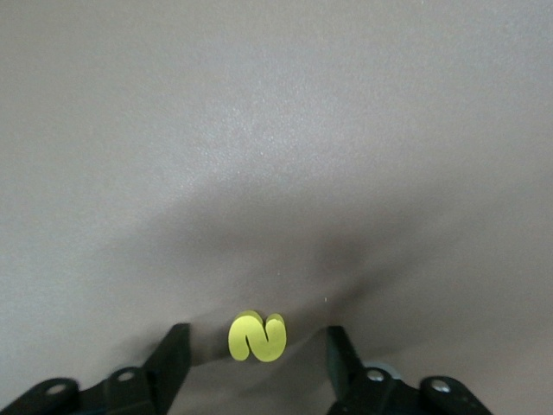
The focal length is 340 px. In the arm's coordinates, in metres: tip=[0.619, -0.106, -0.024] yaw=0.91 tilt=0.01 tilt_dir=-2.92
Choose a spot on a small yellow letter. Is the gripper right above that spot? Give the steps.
Small yellow letter: pixel (268, 341)
Spot straight below the gripper: (258, 338)
Offset right in the image ≈ 0.006 m
Offset up in the image ≈ 0.006 m
Image right, in the arm's axes = (cos(yaw), sin(yaw)) = (cos(0.91), sin(0.91)) = (0.614, 0.790)
Image up, in the arm's axes = (-sin(yaw), cos(yaw)) = (-0.790, 0.614)
Move = offset right · image right + offset up · image up = 0.006 · (0.614, 0.790) + 0.006 · (-0.790, 0.614) = (-0.001, 0.008) m
Goal = tip + move = (0.619, -0.106) + (-0.001, 0.008) = (0.618, -0.098) m
Length of the move = √((-0.001)² + 0.008²) = 0.008 m
Lined up (within 0.02 m)? 0.008 < 0.02, so yes
